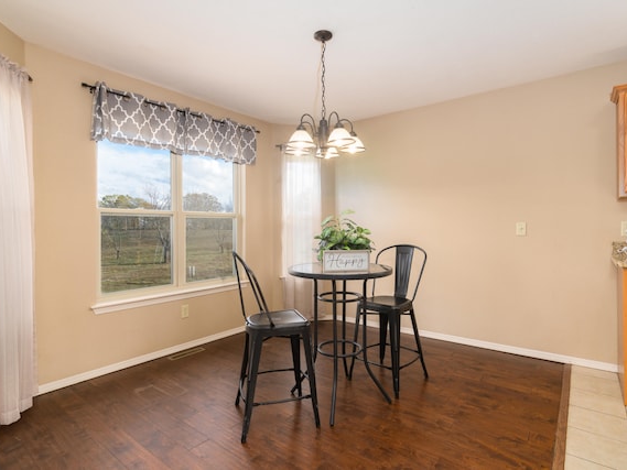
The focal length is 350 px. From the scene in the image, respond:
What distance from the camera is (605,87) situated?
2.72m

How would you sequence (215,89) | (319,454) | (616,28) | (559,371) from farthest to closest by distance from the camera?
(215,89) > (559,371) > (616,28) > (319,454)

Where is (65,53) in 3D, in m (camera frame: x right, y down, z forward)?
(-1.80, -1.32, 2.58)

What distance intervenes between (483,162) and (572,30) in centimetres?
124

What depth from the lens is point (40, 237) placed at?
2474mm

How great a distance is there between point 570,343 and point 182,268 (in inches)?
138

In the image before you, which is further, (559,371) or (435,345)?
(435,345)

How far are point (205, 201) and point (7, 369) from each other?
2.02 m

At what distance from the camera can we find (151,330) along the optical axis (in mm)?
3093

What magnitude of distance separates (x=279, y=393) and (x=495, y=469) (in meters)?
1.35

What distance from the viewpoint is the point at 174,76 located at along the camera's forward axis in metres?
2.98

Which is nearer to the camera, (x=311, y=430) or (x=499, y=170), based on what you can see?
(x=311, y=430)

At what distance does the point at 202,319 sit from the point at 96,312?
99 cm

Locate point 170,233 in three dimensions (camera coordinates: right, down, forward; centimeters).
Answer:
(-134, -1, 331)

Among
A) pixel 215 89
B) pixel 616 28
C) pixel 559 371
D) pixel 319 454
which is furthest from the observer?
pixel 215 89

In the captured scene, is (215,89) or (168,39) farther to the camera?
(215,89)

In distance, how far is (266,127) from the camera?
165 inches

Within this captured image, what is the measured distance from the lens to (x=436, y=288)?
3593 mm

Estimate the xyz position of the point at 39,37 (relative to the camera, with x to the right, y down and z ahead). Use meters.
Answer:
(-1.84, -1.32, 2.38)

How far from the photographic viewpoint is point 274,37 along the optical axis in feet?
7.82

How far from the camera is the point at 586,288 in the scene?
283cm

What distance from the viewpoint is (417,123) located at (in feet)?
12.2

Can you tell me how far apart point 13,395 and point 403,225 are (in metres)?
3.42
